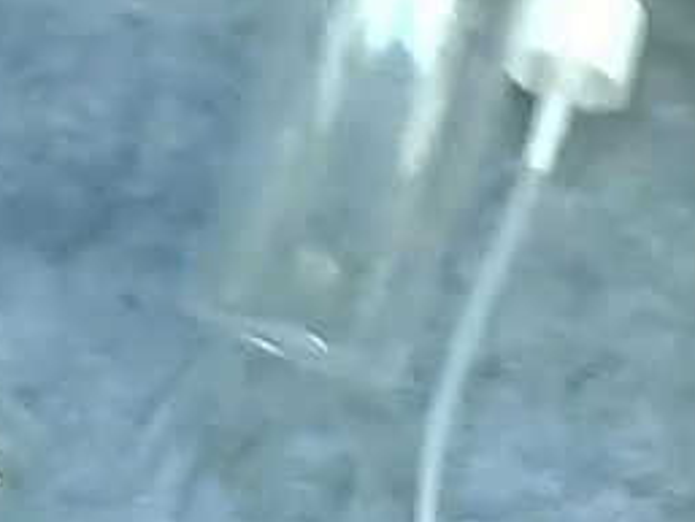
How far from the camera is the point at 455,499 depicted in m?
0.232

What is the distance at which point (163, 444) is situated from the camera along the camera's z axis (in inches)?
9.34

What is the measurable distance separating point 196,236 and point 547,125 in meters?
0.072

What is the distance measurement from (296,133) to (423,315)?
0.045 metres

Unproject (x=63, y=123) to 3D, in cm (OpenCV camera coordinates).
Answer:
(-5.7, -2.7, 25.1)

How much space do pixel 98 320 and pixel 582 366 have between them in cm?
9.6

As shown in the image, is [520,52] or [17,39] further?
[17,39]

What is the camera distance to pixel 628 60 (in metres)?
0.230

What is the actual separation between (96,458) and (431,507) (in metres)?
0.066

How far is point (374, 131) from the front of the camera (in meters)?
0.247

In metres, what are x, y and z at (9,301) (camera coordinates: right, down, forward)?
(-0.067, 0.008, 0.245)

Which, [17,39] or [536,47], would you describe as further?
[17,39]

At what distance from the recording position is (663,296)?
0.237m

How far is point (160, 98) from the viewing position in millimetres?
251

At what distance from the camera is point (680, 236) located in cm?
23.9

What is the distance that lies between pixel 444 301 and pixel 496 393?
21 mm

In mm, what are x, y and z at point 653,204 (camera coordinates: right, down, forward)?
(60, -11, 240)

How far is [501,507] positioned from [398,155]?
0.072 meters

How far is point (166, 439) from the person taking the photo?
0.779 feet

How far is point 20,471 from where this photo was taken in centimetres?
23.8
